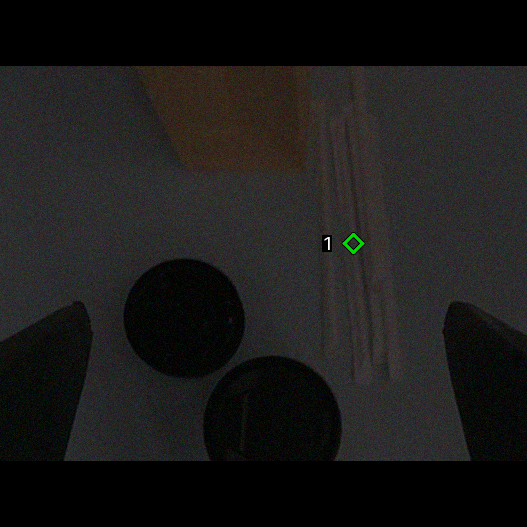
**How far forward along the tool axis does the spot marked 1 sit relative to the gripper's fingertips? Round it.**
around 25 centimetres

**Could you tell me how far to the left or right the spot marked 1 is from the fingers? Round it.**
right 7 centimetres

